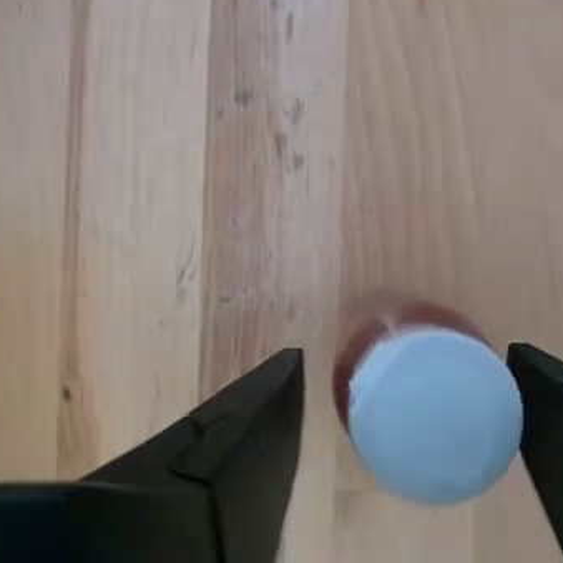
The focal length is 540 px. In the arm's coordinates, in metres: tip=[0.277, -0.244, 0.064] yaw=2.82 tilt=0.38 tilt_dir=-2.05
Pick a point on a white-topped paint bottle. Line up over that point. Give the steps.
White-topped paint bottle: at (432, 412)
Spot straight below the gripper: (402, 363)
Offset right in the picture ≈ 0.002 m
Offset up in the picture ≈ -0.006 m
Picture right, in the arm's axes = (cos(yaw), sin(yaw)) = (cos(2.82), sin(2.82)) = (-0.949, 0.316)
Picture up, in the arm's axes = (-sin(yaw), cos(yaw)) = (-0.316, -0.949)
Move = offset right × picture right + offset up × picture up = 0.002 × (-0.949, 0.316) + (-0.006) × (-0.316, -0.949) = (0.000, 0.006) m
Goal = tip + move = (0.277, -0.244) + (0.000, 0.006) = (0.277, -0.238) m
Length of the move = √(0.000² + 0.006²) = 0.006 m
Lined up to begin with (within 0.02 m)? 0.006 < 0.02, so yes
